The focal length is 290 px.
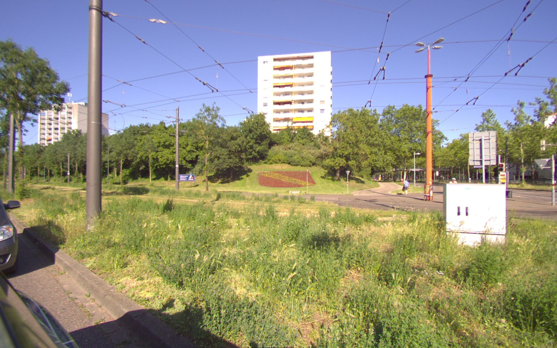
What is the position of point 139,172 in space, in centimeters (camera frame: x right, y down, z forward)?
(-2966, -6, 6400)

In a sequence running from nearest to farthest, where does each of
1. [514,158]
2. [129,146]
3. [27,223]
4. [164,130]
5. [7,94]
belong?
[27,223] < [7,94] < [129,146] < [164,130] < [514,158]

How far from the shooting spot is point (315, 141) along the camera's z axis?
195 feet

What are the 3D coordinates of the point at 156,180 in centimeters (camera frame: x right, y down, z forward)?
(-2445, 149, 6016)

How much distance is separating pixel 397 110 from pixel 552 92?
37796 millimetres

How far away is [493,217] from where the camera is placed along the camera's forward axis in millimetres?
6310

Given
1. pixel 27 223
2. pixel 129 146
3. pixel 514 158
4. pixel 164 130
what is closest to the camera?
pixel 27 223

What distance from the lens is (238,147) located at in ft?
144

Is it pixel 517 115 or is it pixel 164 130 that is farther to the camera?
pixel 164 130

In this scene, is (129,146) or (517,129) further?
(517,129)

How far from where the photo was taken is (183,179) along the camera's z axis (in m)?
45.3

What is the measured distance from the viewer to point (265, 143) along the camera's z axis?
53533mm

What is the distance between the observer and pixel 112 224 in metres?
7.24

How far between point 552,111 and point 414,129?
39.3 m

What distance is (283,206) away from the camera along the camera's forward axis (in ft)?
54.3

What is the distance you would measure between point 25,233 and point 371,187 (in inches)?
1895

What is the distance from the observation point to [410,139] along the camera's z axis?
73851mm

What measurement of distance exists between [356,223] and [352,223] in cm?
20

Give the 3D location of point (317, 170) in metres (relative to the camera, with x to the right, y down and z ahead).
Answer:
(7.74, -0.35, 52.01)

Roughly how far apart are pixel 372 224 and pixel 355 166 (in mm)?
39579

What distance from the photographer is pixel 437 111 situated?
23.4 metres

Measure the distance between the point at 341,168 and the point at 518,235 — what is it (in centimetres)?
4719

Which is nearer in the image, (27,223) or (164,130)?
(27,223)
